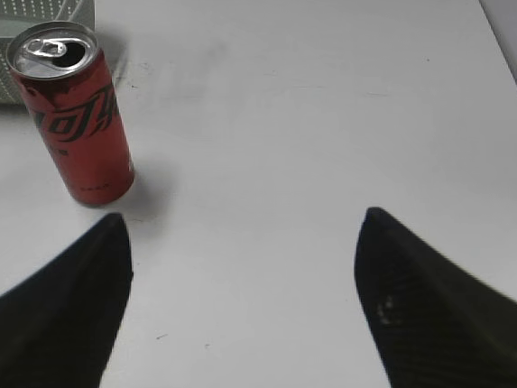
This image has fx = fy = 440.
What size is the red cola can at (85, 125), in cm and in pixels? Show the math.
Physical size ≈ 14.2 cm
Endpoints: (39, 24), (118, 197)
Size in the image = sqrt((118 - 39)^2 + (197 - 24)^2) = 190 px
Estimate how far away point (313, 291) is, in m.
0.320
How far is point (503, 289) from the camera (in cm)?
32.8
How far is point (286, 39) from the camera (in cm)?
51.2
